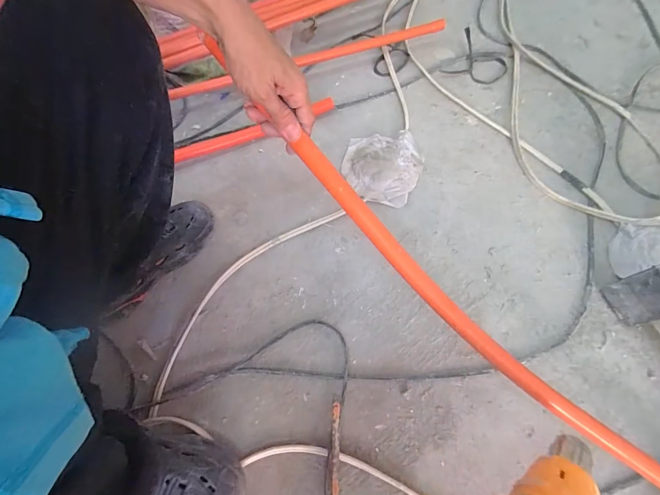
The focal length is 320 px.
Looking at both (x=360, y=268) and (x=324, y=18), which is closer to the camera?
(x=360, y=268)

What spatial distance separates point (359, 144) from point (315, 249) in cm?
25.4

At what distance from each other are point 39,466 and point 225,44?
0.346 metres

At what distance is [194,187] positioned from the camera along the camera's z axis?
0.686 m

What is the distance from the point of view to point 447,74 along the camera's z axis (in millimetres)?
768

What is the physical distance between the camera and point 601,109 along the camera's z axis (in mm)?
711

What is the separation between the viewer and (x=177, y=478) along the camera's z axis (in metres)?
0.430

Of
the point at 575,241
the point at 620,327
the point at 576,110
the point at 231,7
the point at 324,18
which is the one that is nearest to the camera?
the point at 231,7

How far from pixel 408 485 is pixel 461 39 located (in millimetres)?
945

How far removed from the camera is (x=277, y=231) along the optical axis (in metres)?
0.626

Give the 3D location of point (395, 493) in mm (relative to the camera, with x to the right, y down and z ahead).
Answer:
(92, 346, 456)

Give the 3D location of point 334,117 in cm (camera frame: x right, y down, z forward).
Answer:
(1.0, -29.0, 72.1)

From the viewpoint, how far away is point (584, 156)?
0.650 meters

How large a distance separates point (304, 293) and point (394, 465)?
0.293 meters

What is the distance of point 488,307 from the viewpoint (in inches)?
21.44

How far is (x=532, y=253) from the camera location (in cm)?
57.8

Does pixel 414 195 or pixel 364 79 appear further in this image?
pixel 364 79

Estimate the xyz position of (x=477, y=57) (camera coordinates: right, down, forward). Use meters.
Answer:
(0.355, -0.458, 0.781)

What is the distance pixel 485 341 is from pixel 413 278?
119 millimetres

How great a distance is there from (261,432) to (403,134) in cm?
61.4

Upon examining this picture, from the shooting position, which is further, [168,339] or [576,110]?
[576,110]

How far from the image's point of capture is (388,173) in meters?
0.633

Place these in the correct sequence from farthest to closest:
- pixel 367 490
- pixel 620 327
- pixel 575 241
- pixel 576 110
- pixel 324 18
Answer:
1. pixel 324 18
2. pixel 576 110
3. pixel 575 241
4. pixel 620 327
5. pixel 367 490
